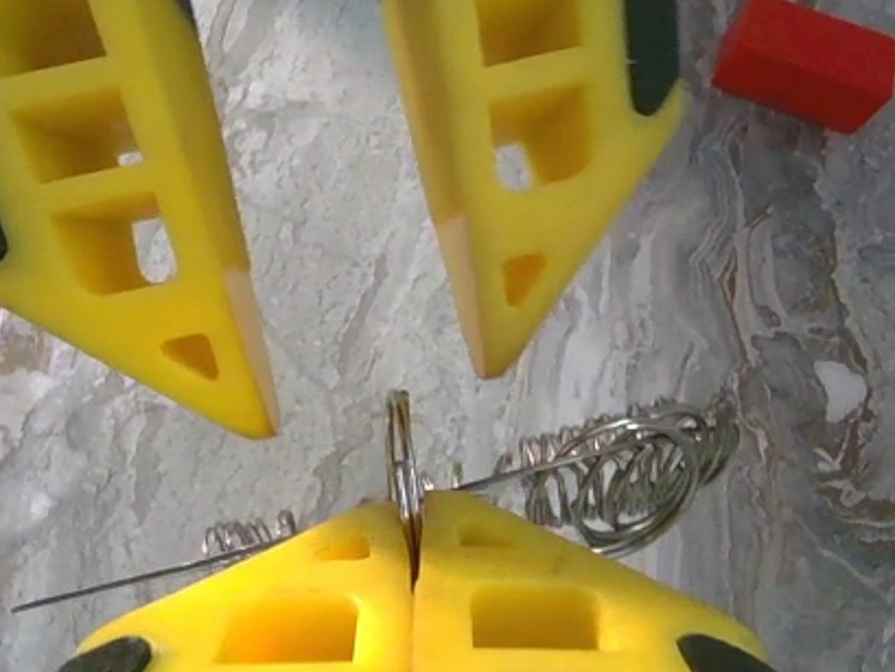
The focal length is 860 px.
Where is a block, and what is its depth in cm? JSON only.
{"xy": [804, 60], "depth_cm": 32.1}
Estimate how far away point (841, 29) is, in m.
0.326
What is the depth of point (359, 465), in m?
0.278
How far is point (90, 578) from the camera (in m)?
0.259
